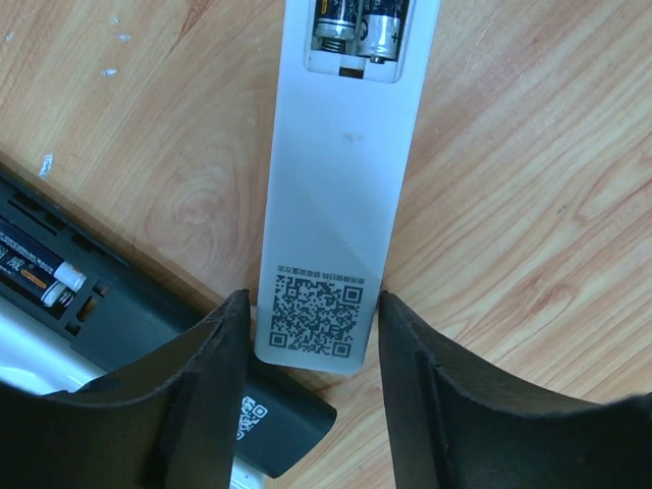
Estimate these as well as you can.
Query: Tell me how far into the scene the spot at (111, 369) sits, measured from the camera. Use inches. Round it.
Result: 6 inches
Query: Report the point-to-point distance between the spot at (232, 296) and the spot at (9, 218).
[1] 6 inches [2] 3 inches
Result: [2] 3 inches
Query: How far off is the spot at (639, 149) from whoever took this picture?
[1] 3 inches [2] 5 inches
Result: [2] 5 inches
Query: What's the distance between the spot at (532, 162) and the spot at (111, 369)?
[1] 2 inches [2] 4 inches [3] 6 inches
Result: [3] 6 inches
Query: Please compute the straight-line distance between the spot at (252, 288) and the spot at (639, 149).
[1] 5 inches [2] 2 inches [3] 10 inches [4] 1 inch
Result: [1] 5 inches
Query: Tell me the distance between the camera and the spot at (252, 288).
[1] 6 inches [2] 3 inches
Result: [1] 6 inches
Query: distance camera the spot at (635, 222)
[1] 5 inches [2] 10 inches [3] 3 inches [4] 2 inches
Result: [1] 5 inches
